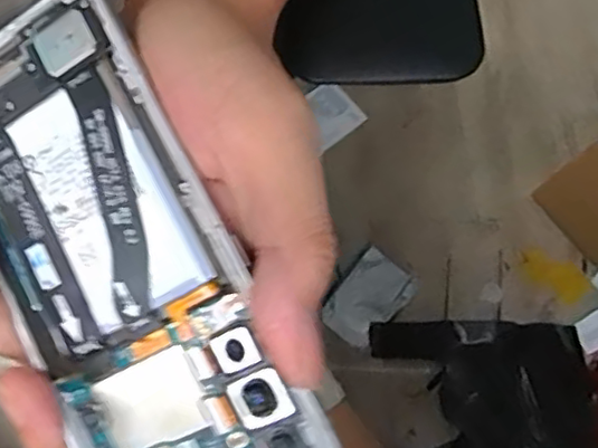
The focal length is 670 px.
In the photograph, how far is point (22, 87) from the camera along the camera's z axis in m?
0.189

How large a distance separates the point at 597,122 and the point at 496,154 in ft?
0.549

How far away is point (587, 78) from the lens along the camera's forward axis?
3.627 feet

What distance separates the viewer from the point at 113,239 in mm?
186

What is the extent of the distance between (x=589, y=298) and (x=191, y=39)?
0.910 meters

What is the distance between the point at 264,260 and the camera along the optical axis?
17.4cm

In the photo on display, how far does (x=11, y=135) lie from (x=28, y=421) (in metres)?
0.084

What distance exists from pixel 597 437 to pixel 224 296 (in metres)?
0.799

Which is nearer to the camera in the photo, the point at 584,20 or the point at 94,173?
the point at 94,173

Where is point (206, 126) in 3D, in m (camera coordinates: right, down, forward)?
(-0.025, -0.026, 0.176)

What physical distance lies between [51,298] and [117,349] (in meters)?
0.024

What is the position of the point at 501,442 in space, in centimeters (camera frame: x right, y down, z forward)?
(22.1, 24.8, 85.5)

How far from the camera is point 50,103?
0.187 m

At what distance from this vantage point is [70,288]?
19.0 centimetres

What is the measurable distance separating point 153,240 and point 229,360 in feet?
0.125

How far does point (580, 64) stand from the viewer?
1.123 metres

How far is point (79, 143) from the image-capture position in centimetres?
18.6

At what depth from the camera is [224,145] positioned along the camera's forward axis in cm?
17.6

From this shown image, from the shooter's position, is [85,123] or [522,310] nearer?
[85,123]

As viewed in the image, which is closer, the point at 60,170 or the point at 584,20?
the point at 60,170

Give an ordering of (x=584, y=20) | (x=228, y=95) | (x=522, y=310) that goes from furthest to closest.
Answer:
(x=584, y=20) > (x=522, y=310) > (x=228, y=95)

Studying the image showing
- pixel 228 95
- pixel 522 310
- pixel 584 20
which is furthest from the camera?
pixel 584 20

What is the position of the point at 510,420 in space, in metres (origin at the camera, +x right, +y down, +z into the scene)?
(0.234, 0.225, 0.863)
